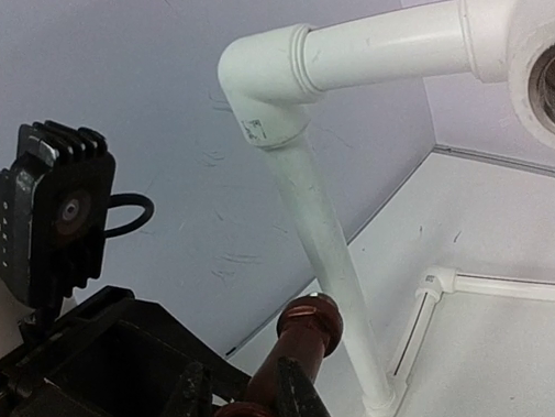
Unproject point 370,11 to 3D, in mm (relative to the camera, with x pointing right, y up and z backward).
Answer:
(157, 314, -545)

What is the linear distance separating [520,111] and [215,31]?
1.308 ft

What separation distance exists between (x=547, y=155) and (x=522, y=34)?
0.641m

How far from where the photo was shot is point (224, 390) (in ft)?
0.417

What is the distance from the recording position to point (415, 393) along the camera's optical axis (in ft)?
1.238

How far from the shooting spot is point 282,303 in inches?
23.03

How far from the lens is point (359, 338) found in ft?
0.880

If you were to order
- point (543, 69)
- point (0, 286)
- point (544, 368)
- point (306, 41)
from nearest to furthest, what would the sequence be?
point (543, 69) < point (0, 286) < point (306, 41) < point (544, 368)

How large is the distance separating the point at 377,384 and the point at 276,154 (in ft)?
0.822

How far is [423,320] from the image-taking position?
430mm

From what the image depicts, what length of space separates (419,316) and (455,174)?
32.1cm

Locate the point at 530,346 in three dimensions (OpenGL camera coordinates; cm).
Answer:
(29.4, -16.0, -35.4)

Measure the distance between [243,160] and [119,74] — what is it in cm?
18.9

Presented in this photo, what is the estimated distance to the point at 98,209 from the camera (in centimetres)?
10.5

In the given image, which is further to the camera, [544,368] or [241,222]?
[241,222]

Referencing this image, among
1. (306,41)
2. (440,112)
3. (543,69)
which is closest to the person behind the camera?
(543,69)

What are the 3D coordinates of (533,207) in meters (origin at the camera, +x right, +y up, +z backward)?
(0.401, -0.004, -0.502)

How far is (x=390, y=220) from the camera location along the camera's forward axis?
61.8 cm

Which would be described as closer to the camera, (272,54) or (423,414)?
(272,54)

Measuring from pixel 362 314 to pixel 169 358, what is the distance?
6.31 inches

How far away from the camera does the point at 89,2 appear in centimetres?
31.4

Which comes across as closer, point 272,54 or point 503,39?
point 503,39

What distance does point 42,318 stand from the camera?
114 millimetres
